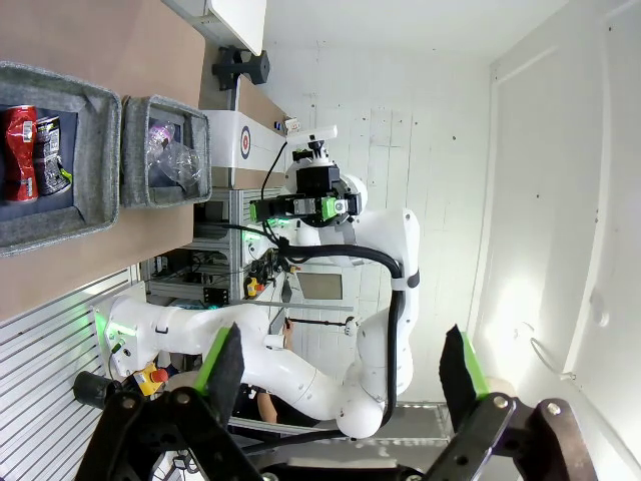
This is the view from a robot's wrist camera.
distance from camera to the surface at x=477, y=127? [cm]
316.1
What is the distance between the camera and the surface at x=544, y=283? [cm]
214.2
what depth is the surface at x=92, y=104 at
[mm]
478
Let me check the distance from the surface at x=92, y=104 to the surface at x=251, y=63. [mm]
2837
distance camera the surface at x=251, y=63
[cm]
293.3
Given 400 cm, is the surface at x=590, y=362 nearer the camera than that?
Yes.
